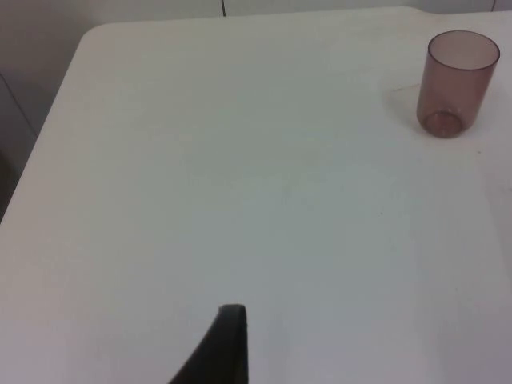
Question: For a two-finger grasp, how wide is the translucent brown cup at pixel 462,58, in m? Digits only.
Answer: 0.065

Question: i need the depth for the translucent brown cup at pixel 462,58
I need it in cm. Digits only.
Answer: 53.7

